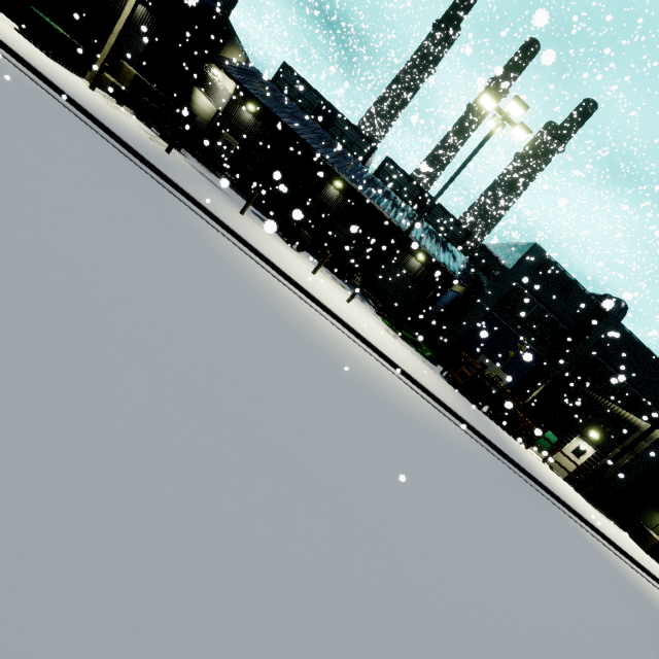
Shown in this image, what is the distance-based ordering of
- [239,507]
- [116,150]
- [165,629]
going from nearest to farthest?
1. [165,629]
2. [239,507]
3. [116,150]

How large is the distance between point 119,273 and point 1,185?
62.8 inches

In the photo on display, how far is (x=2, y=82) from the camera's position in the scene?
279 inches

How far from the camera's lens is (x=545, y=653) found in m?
3.80

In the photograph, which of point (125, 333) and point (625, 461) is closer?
point (125, 333)

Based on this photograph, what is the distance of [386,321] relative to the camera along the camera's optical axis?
20.7 m

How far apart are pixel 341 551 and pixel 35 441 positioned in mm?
2436

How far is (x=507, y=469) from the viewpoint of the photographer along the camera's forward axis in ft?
35.9

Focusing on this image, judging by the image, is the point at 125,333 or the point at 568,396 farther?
the point at 568,396

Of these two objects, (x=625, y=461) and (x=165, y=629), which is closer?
(x=165, y=629)

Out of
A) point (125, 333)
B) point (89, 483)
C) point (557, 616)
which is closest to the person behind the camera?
point (89, 483)

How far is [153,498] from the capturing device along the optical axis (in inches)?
84.0

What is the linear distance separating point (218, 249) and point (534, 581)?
29.5ft

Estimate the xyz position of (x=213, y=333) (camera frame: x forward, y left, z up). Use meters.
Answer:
(4.53, 1.59, -0.05)

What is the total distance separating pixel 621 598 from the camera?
7.87 metres

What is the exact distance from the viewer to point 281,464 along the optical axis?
327 centimetres

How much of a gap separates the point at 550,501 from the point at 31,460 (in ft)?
47.5

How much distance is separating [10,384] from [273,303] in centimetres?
572

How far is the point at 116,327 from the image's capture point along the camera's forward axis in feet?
10.6

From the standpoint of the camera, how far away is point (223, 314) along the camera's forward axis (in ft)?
17.3

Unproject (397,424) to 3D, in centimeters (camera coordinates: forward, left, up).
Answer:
(682, -142, -197)

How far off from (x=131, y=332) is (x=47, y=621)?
2414mm

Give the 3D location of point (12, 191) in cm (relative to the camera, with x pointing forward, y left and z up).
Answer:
(392, 377, 165)
